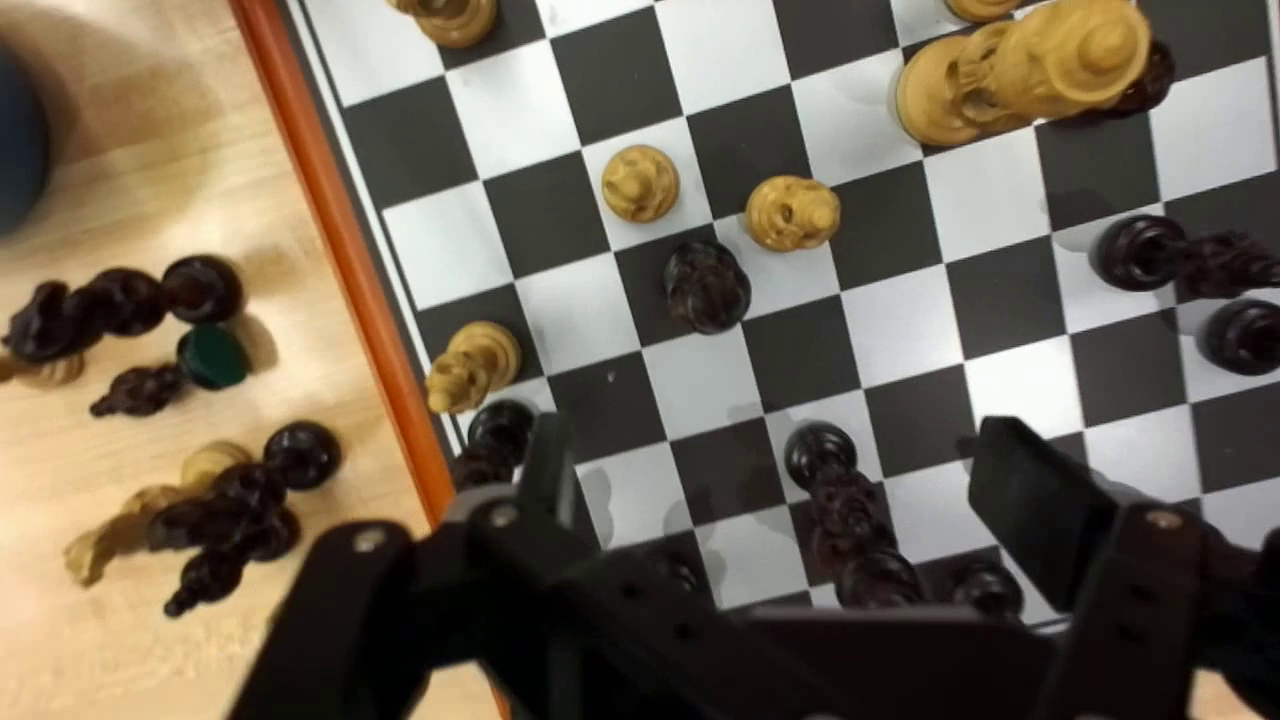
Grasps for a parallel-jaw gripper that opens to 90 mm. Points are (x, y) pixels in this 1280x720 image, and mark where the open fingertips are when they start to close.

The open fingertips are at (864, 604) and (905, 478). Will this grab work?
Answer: Yes

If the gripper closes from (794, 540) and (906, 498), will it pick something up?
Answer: Yes

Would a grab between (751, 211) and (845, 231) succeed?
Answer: Yes

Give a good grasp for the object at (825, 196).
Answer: [[786, 280], [814, 144]]

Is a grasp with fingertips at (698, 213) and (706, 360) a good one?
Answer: Yes

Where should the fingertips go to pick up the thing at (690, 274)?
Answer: [[705, 234], [718, 340]]

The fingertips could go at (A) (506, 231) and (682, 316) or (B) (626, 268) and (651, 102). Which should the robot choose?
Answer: B

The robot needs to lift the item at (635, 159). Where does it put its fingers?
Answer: [[629, 249], [646, 123]]

